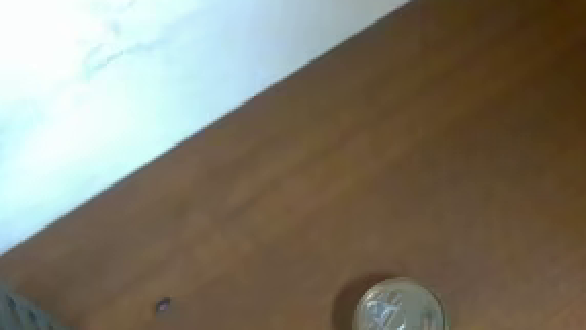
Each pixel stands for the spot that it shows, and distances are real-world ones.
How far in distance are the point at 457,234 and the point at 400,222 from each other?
54 millimetres

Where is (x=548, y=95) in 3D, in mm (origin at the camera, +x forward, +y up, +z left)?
(619, 68, -246)

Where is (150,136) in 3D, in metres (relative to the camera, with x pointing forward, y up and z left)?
(0.682, 0.026, 0.133)

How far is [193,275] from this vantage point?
62.9cm

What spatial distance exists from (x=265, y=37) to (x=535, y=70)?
26.3 centimetres

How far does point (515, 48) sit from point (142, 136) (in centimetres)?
37.5

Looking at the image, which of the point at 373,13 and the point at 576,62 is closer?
the point at 576,62

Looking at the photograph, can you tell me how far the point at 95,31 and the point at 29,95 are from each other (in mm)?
75

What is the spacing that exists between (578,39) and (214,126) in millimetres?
377

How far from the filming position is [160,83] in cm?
64.0

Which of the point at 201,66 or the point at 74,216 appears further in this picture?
the point at 74,216

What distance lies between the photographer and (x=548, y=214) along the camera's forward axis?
22.12 inches

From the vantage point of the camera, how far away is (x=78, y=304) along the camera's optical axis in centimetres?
64.7

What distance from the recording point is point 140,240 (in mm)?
662

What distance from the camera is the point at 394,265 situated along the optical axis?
579 millimetres

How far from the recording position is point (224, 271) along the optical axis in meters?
0.621

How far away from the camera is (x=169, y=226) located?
661 mm

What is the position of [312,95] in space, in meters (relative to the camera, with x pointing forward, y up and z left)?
(0.691, 0.069, -0.023)

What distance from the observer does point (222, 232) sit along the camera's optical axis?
0.642m

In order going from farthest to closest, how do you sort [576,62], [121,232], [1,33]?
[121,232]
[576,62]
[1,33]

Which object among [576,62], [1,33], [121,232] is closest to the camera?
[1,33]

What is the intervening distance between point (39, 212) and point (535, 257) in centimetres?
46.9

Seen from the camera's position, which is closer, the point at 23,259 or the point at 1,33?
the point at 1,33
